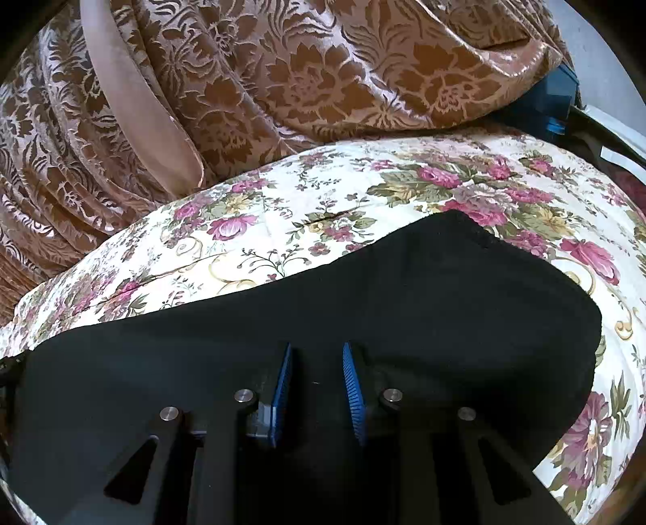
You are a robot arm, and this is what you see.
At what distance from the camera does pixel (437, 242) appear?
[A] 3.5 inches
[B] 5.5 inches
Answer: [B] 5.5 inches
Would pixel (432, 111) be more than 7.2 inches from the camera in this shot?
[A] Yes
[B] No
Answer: [A] Yes
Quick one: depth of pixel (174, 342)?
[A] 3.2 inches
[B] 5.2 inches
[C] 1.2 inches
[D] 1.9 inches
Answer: [B] 5.2 inches
